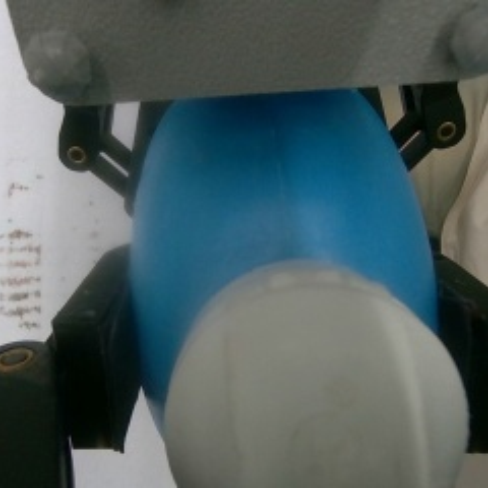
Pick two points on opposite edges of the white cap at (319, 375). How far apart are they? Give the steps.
Physical size ≈ 3.8 cm
Opposite edges: (173, 375), (458, 375)
Size in pixels = 458 - 173 = 285 px
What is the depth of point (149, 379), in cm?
8.1
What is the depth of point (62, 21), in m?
0.05
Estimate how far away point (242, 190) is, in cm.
7.4
